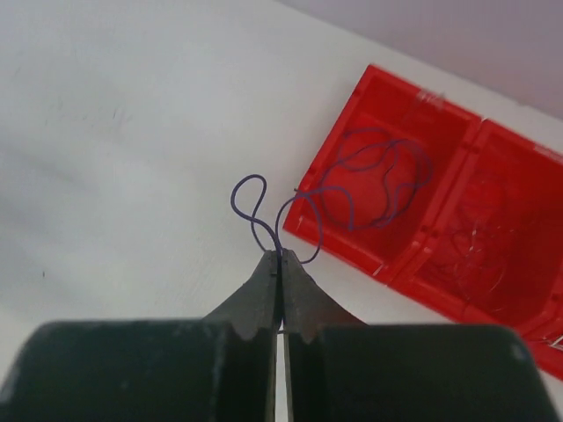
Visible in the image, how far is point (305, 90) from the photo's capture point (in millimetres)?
410

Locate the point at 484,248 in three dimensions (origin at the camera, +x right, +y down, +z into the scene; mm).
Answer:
(214, 35, 362)

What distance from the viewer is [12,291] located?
38.0 centimetres

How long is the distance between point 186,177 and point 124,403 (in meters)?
0.39

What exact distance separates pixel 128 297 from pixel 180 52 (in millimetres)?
301

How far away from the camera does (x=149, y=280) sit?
0.38 meters

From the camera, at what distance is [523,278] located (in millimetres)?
320

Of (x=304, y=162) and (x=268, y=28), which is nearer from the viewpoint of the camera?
(x=304, y=162)

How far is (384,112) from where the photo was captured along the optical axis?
0.37m

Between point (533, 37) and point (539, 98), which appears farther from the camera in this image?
point (539, 98)

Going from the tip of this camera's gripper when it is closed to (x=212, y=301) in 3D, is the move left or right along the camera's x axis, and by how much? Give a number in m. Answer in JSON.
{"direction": "left", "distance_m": 0.075}

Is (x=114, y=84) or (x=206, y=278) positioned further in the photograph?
(x=114, y=84)

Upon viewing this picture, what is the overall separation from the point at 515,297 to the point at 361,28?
13.36 inches

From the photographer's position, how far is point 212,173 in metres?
0.40

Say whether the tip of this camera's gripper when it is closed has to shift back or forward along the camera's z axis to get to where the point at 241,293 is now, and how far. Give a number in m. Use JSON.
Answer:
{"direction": "back", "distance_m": 0.054}

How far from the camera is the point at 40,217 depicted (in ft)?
1.29

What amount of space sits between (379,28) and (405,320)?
332 mm

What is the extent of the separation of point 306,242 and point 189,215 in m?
0.14

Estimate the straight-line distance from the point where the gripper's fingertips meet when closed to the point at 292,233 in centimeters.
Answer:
20.3

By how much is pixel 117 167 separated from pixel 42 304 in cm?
17.3

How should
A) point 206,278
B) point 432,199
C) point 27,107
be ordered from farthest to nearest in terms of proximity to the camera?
point 27,107 → point 206,278 → point 432,199

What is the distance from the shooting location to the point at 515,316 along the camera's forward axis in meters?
0.31

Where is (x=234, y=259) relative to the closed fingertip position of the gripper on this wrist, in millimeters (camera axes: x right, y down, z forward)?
(-52, 31, 229)

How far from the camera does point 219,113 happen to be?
409 mm

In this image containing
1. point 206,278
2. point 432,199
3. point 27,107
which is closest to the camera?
point 432,199

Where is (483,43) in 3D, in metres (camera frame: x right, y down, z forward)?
(0.208, -0.178, 0.351)

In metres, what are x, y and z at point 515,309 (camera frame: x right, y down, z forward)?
(0.213, 0.086, 0.311)
